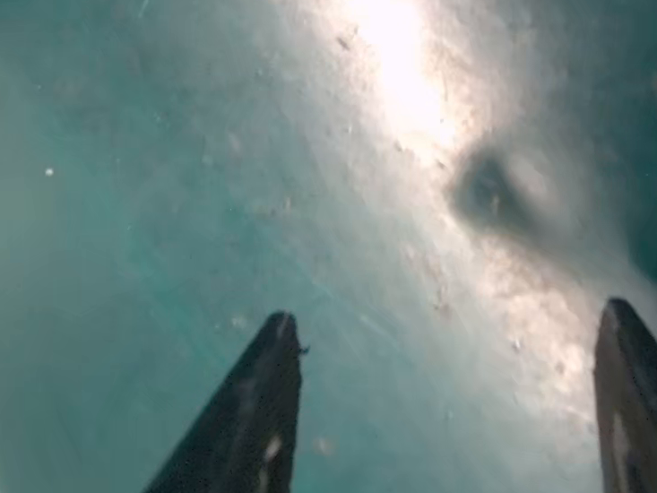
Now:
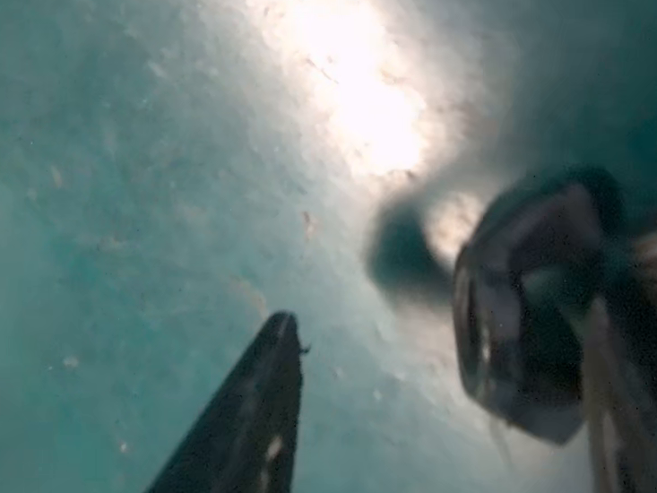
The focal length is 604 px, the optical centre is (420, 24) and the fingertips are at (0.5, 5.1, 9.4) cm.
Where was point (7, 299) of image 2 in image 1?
[176, 259]
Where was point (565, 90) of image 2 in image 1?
out of view
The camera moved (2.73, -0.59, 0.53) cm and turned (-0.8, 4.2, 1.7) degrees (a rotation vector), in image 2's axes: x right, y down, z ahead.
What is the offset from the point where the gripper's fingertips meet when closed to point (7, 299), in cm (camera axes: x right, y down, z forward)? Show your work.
In image 1: (176, 259)
Lens distortion: small
With the camera's turn undone = (176, 259) rotated by (0.8, -4.2, -1.7) degrees = (132, 265)
Shift in x = 132 - 7 = 125 px
Pixels from centre = 132 - 420 = -288 px
Depth = (focal length · move right - pixels from centre · move ahead) / shift = (604 · 2.73 - (-288) · 0.53) / 125 = (1648.92 - (-152.64)) / 125 = 1801.56 / 125 = 14.4 cm
Right of the camera ≈ -9.9 cm
Down from the camera ≈ 6.1 cm
Offset = (right, down, depth) - fingertips = (-9.9, 6.1, 14.4) - (0.5, 5.1, 9.4) = (-10.4, 1.0, 5.0) cm
Would closing now pinch that exact spot? no
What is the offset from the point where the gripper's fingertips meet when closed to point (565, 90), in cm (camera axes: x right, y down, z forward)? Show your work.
In image 1: out of view, so can't triangulate
Depth by eye ≈ 9.3 cm
Right of the camera = (x - centre x) · depth / focal length = (565 - 420) · 9.3 / 604 = 2.2 cm
Down from the camera = (y - centre y) · depth / focal length = (90 - 24) · 9.3 / 604 = 1.0 cm
Offset = (right, down, depth) - fingertips = (2.2, 1.0, 9.3) - (0.5, 5.1, 9.4) = (1.7, -4.1, -0.1) cm
Would closing now pinch that exact spot? no
